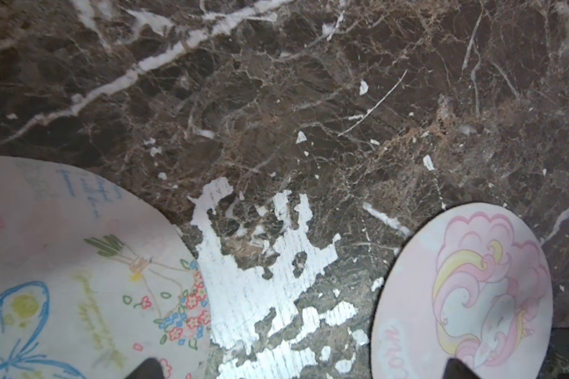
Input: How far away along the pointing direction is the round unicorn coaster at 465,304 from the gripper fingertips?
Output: 0.112 metres in the pointing direction.
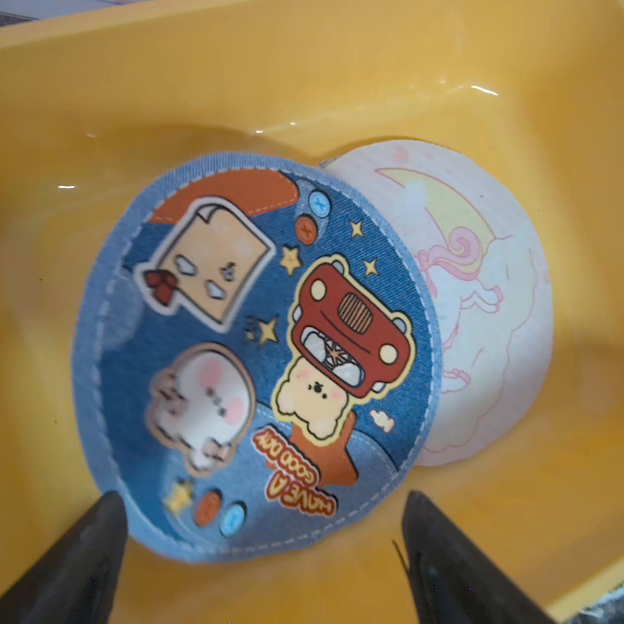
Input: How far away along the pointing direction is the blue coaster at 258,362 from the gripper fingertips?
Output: 0.064 metres in the pointing direction.
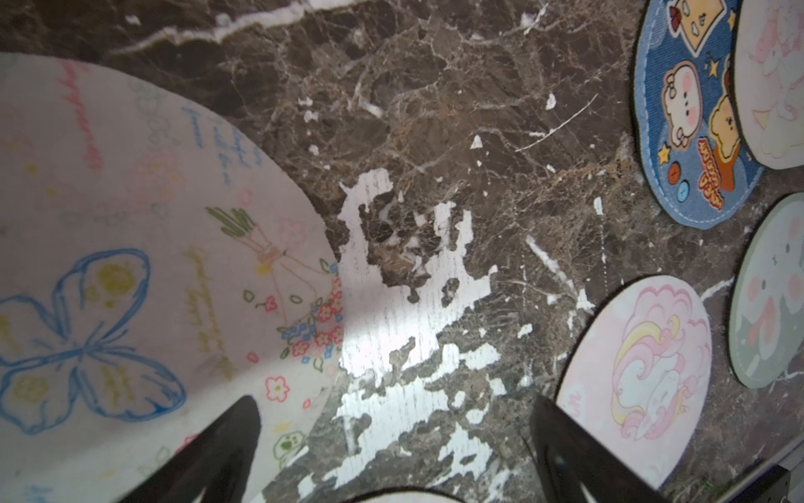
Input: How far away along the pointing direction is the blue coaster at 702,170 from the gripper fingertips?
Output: 0.144 metres in the pointing direction.
